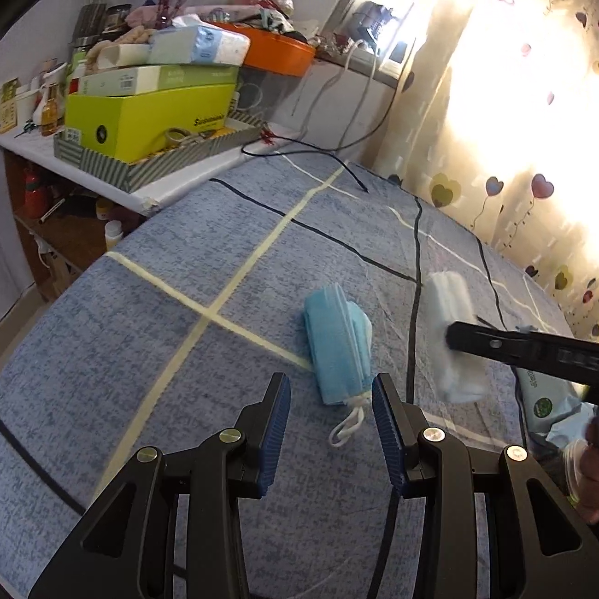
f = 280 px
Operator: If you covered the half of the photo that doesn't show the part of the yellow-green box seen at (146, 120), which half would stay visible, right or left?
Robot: left
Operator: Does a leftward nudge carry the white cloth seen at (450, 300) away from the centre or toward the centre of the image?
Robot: toward the centre
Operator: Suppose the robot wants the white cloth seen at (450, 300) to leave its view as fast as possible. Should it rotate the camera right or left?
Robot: left
